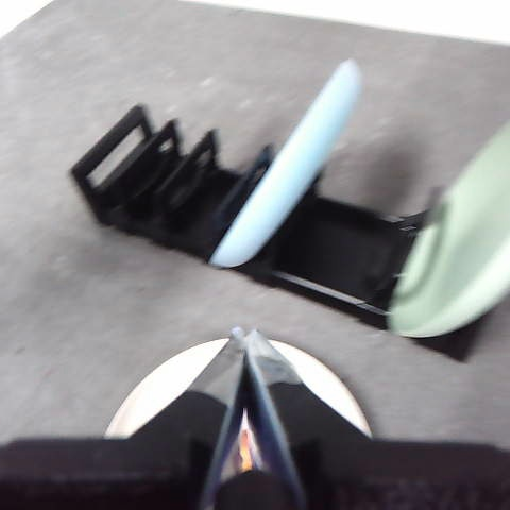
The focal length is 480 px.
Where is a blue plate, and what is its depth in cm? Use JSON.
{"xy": [296, 159], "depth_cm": 31.6}
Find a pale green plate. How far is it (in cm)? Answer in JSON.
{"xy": [493, 223], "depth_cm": 35.9}
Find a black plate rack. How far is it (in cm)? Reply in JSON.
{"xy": [143, 175], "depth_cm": 52.0}
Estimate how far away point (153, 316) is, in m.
0.458
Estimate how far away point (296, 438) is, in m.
0.079
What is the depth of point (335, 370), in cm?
40.2
